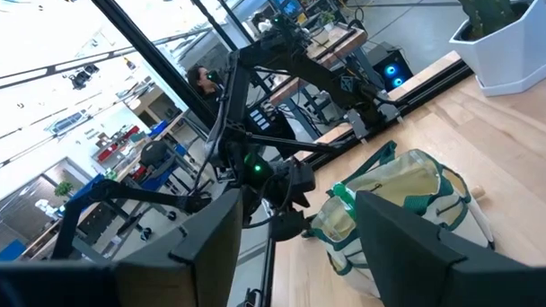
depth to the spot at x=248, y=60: 55.7 cm
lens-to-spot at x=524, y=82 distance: 53.6 cm
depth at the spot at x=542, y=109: 48.7 cm
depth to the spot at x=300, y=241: 65.4 cm
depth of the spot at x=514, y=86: 54.8 cm
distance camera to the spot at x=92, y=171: 484.7 cm
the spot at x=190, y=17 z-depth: 491.0 cm
